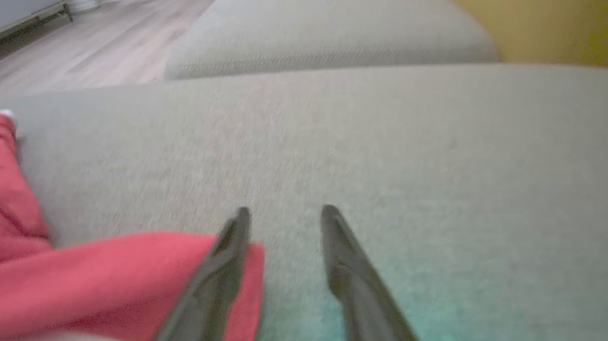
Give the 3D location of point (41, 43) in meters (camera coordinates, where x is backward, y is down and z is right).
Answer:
(-1.894, -0.907, -1.850)

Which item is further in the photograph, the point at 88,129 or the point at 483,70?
the point at 483,70

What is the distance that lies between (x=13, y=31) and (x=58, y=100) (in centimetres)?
287.8

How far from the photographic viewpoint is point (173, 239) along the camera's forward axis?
0.346 ft

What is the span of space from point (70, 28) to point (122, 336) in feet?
9.638

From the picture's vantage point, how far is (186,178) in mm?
164

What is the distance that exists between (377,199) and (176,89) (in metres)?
0.222

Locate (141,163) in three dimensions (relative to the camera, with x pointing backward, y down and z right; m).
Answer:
(-0.176, -0.005, -0.104)

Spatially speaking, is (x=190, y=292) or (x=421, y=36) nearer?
(x=190, y=292)

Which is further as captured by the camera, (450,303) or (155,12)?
(155,12)

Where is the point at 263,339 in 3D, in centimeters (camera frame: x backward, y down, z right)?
(-10.0, 6.2, -1.5)

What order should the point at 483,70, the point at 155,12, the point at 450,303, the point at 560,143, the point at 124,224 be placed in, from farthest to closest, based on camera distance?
1. the point at 155,12
2. the point at 483,70
3. the point at 560,143
4. the point at 124,224
5. the point at 450,303

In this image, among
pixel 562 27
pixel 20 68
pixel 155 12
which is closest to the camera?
pixel 562 27

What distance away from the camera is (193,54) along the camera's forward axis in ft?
1.520

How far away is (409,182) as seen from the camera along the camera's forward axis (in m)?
0.158

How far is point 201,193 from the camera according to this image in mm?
154

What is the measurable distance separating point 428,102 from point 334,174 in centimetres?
11.3

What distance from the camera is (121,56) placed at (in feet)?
4.987

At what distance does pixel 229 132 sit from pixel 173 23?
84.98 inches

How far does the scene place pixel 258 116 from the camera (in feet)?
0.707

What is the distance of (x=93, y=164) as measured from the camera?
0.581 ft

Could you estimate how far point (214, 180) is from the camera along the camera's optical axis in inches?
6.36

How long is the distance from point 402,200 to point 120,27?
251.6 centimetres
